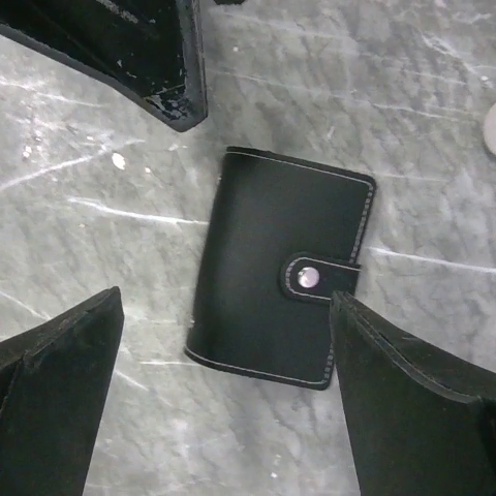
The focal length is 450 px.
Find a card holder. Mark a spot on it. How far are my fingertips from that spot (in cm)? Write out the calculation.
Where the fingertips would meet: at (223, 302), depth ≈ 14.9 cm
Card holder: at (275, 269), depth ≈ 20.9 cm
Forward = object depth − fingertip depth = 20.9 − 14.9 = 6.0 cm
Right of the fingertips ≈ 2.2 cm
Down from the fingertips ≈ -0.8 cm
Total distance = √(forward² + right² + down²) = √(6.0² + 2.2² + (-0.8)²) = 6.4 cm
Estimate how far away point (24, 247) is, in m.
0.231
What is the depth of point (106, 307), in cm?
13.1
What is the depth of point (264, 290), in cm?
20.9
